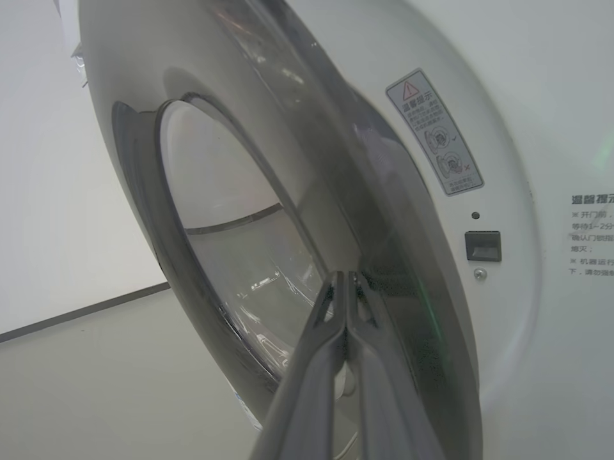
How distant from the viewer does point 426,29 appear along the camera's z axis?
0.583 feet

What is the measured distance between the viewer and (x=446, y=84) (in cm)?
17.8

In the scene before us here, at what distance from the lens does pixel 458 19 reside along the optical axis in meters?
0.166

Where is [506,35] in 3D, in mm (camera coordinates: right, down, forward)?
(99, -97, 152)

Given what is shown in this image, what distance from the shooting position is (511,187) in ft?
0.576

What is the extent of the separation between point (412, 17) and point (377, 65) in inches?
1.26

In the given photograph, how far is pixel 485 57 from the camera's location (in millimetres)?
160

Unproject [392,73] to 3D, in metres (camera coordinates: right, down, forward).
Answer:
(0.049, -0.091, 0.186)

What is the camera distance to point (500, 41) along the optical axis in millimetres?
154

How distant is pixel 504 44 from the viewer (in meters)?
0.153

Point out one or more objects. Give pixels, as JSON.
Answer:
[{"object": "washing machine", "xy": [599, 127]}]

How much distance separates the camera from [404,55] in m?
0.181
